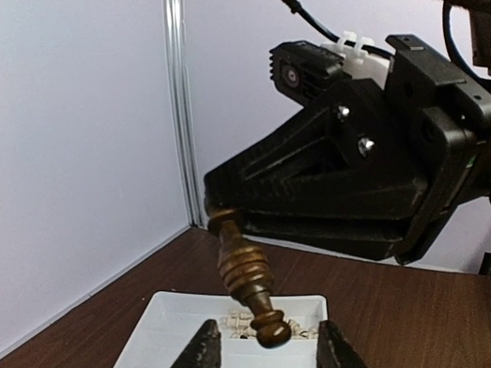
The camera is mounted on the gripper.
Operator: Tell me the sideways offset of the white compartmented tray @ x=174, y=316 relative to the end effector.
Robot: 15.4 cm to the left.
Operator: distance from camera to the white compartmented tray?
Robot: Approximately 46.2 cm.
